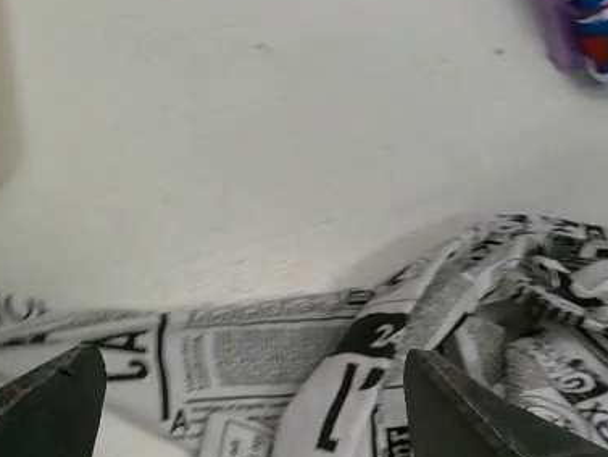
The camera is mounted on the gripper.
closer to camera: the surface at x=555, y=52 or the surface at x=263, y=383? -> surface at x=263, y=383
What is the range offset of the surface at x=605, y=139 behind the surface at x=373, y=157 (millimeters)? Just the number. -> 78
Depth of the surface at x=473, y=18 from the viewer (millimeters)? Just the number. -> 551
